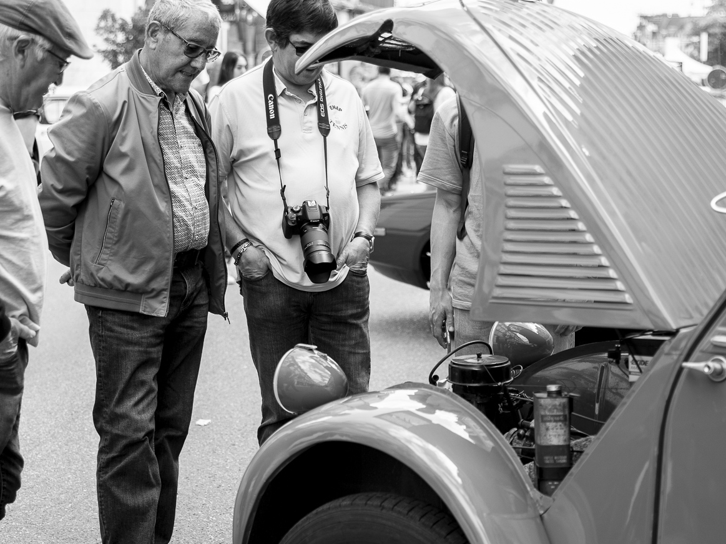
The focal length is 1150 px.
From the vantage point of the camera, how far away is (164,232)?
12.1 ft

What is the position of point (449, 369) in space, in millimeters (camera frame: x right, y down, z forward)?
(233, 261, 3118)

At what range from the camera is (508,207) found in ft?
8.28

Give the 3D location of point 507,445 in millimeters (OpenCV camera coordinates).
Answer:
(330, 396, 2658)

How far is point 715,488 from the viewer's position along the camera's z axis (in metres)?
2.18

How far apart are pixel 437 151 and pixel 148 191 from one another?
1174 mm

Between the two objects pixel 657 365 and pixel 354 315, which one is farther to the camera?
pixel 354 315

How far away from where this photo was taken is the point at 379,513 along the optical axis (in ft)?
8.69

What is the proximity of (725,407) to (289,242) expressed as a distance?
7.00 feet

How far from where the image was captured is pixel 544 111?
2.55m

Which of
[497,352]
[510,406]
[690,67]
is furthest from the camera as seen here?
[690,67]

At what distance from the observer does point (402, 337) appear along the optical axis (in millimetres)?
8616

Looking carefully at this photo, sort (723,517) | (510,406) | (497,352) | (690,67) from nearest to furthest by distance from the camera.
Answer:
(723,517), (510,406), (497,352), (690,67)

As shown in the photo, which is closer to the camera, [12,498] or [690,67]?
[12,498]

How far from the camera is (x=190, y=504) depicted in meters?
5.00

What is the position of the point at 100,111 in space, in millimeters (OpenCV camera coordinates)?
(-829, -508, 3619)

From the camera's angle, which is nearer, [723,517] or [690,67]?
[723,517]

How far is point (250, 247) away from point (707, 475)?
2184 mm

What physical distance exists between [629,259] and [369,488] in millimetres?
978

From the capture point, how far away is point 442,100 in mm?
4734

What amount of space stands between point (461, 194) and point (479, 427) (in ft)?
5.78

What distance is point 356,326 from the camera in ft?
13.9

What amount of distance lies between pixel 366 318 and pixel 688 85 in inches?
63.3
